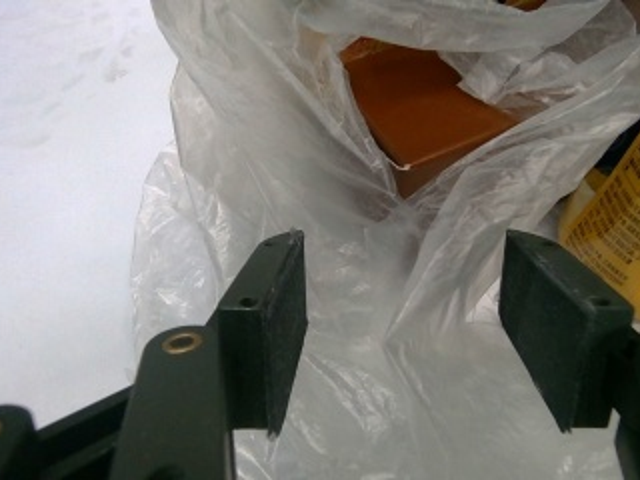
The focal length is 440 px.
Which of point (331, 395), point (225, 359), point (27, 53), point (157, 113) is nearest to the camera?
point (225, 359)

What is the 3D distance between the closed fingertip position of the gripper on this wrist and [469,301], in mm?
25

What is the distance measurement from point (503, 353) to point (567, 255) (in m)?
0.039

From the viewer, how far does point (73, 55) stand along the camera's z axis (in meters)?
0.259

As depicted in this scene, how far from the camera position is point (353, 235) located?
0.134 m

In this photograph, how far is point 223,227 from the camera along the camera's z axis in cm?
16.2

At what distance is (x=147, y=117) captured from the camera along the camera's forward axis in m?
0.217

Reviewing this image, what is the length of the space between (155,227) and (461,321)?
0.118 meters

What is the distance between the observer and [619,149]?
0.392 ft

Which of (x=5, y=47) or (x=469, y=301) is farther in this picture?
(x=5, y=47)

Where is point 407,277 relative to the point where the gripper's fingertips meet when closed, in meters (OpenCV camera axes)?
(0.005, 0.003, 0.012)

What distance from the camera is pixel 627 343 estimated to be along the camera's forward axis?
0.205 ft

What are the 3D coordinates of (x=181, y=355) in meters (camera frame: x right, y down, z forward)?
(-0.020, 0.016, 0.064)

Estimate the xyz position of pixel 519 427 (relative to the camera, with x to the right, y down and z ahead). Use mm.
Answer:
(53, 50, 111)

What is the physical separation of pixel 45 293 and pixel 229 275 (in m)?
0.068

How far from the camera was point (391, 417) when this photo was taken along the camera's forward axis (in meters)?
0.116

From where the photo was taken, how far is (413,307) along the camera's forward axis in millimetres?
116

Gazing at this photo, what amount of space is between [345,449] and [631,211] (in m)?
0.099

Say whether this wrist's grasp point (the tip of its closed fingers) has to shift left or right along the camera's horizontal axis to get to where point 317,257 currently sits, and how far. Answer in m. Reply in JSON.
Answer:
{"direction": "left", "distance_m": 0.021}

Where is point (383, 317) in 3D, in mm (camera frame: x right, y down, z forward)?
(18, 22, 122)

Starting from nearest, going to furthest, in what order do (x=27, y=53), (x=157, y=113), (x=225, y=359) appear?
(x=225, y=359) < (x=157, y=113) < (x=27, y=53)

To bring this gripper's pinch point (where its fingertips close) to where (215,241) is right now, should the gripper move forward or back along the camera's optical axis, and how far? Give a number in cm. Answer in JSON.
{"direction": "forward", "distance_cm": 4.7}

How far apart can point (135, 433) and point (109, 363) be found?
0.103 meters

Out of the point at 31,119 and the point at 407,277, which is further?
the point at 31,119

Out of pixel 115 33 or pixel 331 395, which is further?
pixel 115 33

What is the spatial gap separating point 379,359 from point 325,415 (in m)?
0.020

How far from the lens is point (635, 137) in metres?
0.114
